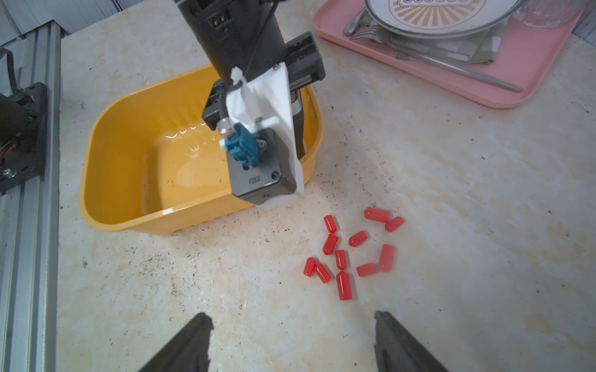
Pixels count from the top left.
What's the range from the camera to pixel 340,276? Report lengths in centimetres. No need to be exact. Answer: Its depth is about 20 centimetres.
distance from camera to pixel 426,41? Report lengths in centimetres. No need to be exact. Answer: That's 27 centimetres.
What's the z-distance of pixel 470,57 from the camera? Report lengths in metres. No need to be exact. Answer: About 0.25 metres from the camera.
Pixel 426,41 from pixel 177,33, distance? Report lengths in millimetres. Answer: ~419 millimetres
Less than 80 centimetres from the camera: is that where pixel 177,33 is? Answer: yes
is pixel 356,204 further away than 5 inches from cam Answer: yes
